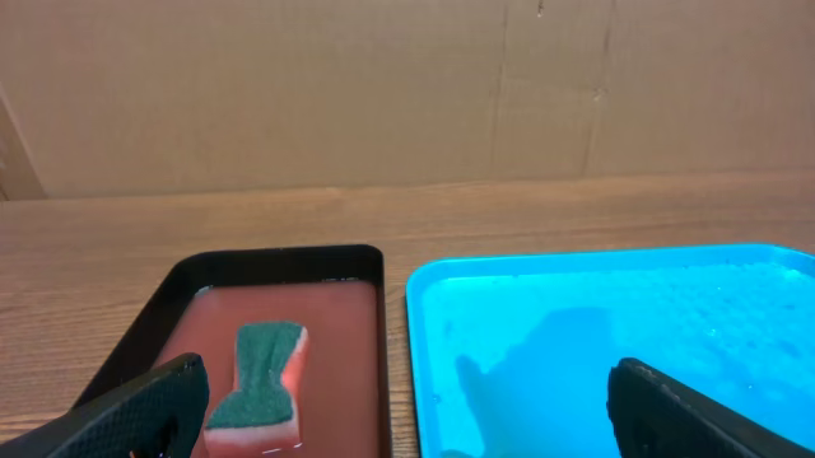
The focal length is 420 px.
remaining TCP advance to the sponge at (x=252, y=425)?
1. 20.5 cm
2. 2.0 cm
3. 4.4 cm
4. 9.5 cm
4
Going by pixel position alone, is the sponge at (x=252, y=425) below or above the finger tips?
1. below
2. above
1
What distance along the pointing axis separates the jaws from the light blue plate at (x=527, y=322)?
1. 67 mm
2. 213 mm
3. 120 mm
2
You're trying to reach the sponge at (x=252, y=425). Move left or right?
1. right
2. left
2
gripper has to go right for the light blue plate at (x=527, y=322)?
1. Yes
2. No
1
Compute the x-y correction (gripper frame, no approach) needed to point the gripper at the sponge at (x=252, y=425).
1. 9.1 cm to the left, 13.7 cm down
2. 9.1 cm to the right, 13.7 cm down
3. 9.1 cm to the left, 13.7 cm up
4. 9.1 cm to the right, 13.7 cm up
1
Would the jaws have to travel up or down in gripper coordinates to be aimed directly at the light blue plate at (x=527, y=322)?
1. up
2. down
2
